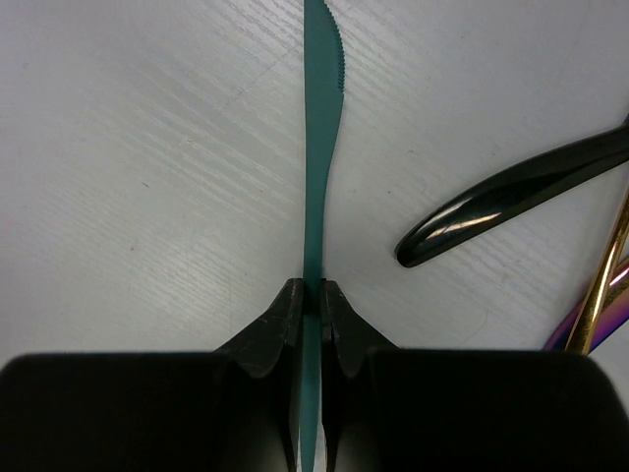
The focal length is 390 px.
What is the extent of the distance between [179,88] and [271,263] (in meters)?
0.07

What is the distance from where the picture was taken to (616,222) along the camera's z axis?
0.14m

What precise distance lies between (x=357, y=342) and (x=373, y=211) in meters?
0.07

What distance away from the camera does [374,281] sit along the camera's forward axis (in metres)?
0.15

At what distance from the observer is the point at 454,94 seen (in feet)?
0.45

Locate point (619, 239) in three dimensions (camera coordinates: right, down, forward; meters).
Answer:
(0.116, 0.002, 0.144)

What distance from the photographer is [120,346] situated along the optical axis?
16.1 centimetres

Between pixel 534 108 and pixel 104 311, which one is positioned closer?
pixel 534 108

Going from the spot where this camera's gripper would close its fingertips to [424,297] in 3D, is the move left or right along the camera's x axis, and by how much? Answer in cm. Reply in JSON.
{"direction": "right", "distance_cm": 4.5}

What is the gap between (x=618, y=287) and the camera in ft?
0.48

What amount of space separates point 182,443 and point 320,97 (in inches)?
4.94

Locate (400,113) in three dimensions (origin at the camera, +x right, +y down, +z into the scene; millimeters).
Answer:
(32, -44, 140)

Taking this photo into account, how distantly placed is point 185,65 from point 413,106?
0.274 ft

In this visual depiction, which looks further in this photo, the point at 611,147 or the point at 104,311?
the point at 104,311

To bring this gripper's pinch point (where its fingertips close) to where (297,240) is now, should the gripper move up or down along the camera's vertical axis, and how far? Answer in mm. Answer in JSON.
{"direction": "up", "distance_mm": 18}

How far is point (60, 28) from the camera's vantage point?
0.14 metres

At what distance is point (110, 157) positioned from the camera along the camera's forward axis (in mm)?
146

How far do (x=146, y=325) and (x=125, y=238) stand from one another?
37 mm

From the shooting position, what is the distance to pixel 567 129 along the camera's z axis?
0.14 metres

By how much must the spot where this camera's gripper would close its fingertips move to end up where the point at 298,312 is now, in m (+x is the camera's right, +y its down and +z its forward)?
(-0.004, 0.002, -0.033)

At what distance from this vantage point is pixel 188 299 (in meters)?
0.16

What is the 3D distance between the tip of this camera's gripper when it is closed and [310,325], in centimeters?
1.5

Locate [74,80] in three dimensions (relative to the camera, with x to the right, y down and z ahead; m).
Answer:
(-0.087, -0.057, 0.140)

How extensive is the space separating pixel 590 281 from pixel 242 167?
14.2cm
